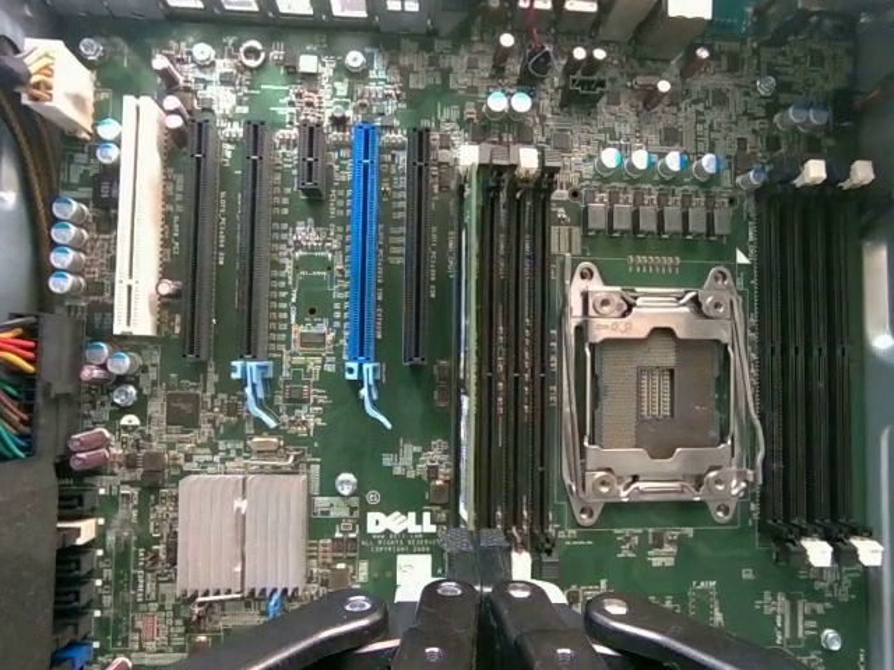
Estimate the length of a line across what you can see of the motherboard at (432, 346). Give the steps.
Physical size ~ 29.8 cm
Endpoints: (86, 356), (851, 334)
Size in the image = sqrt((851 - 86)**2 + (356 - 334)**2) = 765 px
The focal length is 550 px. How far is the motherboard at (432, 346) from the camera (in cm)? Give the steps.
Distance = focal length * physical size / size in the image = 550 * 29.8 / 765 = 21.4 cm
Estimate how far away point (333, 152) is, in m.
0.215
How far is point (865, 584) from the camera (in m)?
0.224
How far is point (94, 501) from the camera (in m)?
0.200
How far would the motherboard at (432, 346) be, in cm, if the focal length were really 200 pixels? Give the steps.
Distance = focal length * physical size / size in the image = 200 * 29.8 / 765 = 7.8 cm
